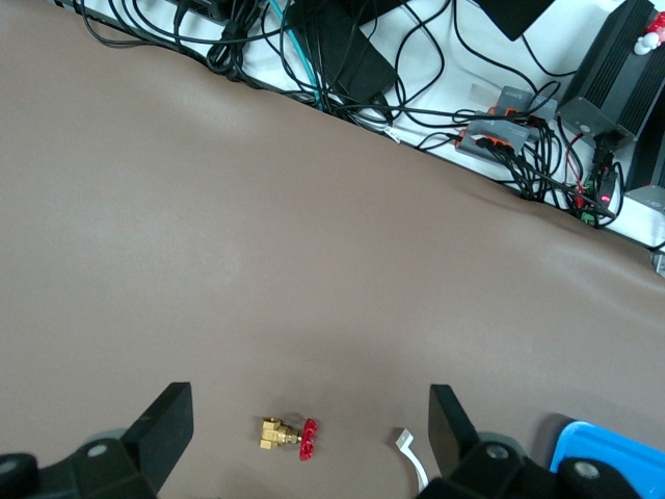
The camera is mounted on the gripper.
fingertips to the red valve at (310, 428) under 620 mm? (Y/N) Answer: Y.
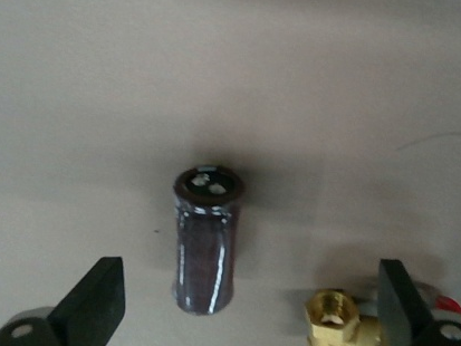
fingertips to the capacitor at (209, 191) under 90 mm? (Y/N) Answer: Y.
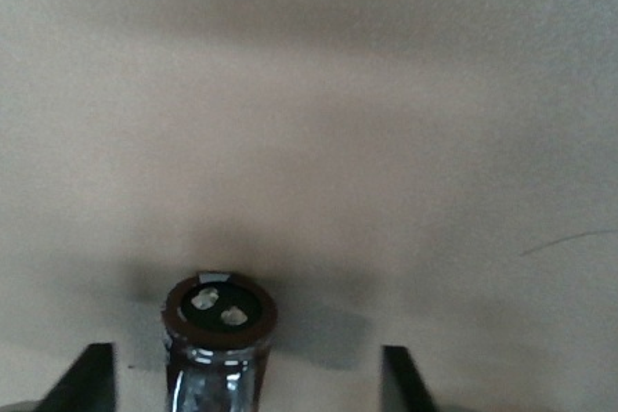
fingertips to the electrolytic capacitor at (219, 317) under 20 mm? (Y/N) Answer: N.
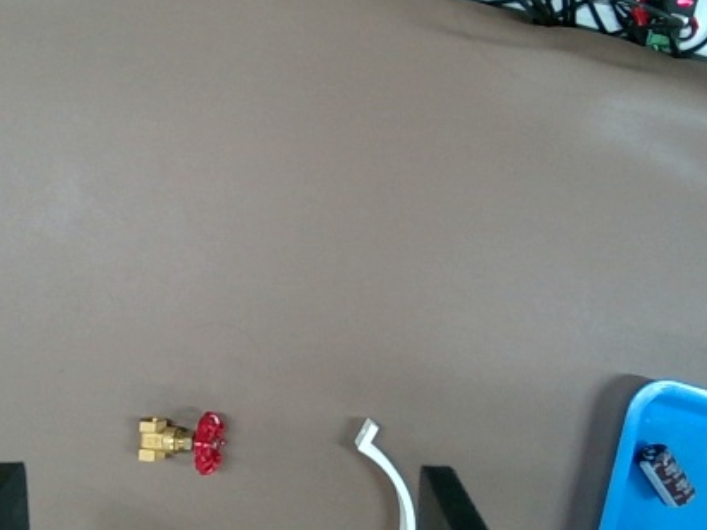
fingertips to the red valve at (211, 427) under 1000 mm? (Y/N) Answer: Y.
